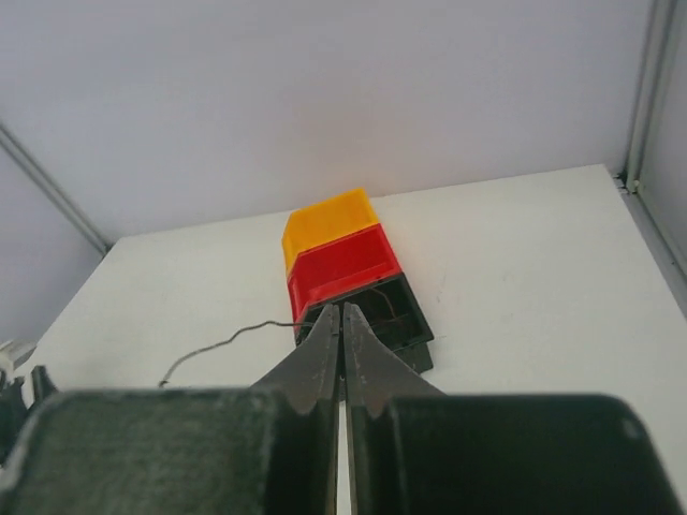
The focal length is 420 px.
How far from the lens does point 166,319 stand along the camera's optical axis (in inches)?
30.00

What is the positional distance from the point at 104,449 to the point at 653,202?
81.4cm

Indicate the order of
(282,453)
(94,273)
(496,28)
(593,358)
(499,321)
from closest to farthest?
(282,453)
(593,358)
(499,321)
(496,28)
(94,273)

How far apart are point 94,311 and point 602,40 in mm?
1005

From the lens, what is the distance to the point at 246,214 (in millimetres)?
942

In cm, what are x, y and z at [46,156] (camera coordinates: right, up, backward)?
(-65.9, 23.7, -91.7)

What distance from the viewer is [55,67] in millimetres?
763

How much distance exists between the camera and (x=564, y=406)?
0.033 m

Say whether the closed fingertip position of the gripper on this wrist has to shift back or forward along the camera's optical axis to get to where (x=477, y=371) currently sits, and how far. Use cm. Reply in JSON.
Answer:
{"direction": "forward", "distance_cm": 37.1}

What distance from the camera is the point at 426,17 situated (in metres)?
0.612

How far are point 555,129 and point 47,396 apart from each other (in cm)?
84.6

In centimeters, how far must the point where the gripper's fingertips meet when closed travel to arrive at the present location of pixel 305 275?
55.1

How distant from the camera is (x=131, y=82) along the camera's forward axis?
0.759m

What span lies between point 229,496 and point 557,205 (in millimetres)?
757

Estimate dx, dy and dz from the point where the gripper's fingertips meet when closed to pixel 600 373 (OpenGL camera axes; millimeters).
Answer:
(294, -109, -325)

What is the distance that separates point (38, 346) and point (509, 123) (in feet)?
3.197

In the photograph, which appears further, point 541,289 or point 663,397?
point 541,289

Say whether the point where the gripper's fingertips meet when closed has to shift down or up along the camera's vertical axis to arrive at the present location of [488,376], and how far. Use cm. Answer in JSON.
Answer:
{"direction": "down", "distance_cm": 12.1}

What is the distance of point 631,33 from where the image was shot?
1.921 feet

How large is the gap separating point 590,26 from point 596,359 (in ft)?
1.520

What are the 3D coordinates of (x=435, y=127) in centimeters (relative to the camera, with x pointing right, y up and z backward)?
(15.8, 23.8, -72.9)

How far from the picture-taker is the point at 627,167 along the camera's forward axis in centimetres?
70.9

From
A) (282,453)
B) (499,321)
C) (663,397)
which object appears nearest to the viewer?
(282,453)

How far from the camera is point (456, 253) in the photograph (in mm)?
674

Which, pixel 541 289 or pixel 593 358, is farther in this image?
pixel 541 289

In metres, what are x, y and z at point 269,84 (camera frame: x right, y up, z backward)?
(-0.129, 0.310, -0.721)

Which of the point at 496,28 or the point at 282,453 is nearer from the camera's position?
the point at 282,453
